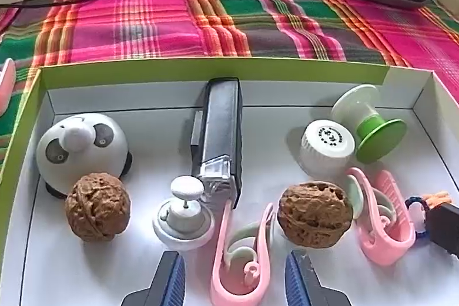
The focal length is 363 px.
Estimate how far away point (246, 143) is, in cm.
19.5
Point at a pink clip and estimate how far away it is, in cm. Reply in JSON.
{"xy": [242, 281], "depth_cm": 13.7}
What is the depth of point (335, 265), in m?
0.155
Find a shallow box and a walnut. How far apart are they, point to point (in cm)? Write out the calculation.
Shallow box: at (16, 148), depth ~ 13.9 cm
Walnut: at (315, 214), depth ~ 14.4 cm
Gap in the image plane ~ 13.1 cm
Depth gap = 14.4 - 13.9 = 0.5 cm
Distance = sqrt(gap in the image plane**2 + depth gap**2) = sqrt(13.1**2 + 0.5**2) = 13.1 cm
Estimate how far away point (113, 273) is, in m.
0.141
